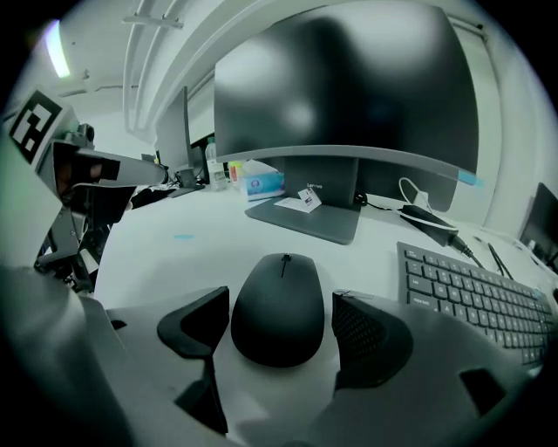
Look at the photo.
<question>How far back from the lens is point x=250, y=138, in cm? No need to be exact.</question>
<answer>approximately 24 centimetres</answer>
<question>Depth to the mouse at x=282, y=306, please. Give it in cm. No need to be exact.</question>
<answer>approximately 8 centimetres</answer>
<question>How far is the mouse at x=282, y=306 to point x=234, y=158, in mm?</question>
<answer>approximately 319 millimetres</answer>
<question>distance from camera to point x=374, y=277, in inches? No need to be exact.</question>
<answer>approximately 5 inches</answer>
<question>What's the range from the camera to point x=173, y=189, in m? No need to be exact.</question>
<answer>approximately 0.62 metres</answer>
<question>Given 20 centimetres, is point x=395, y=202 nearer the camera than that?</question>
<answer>no</answer>
